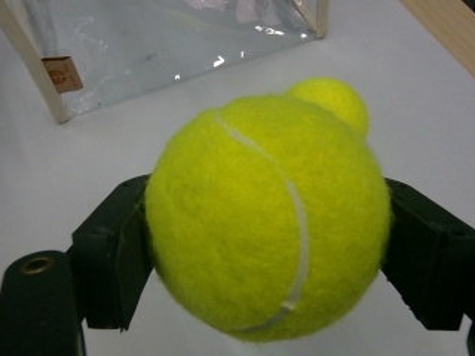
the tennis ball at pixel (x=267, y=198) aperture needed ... 0.06 m
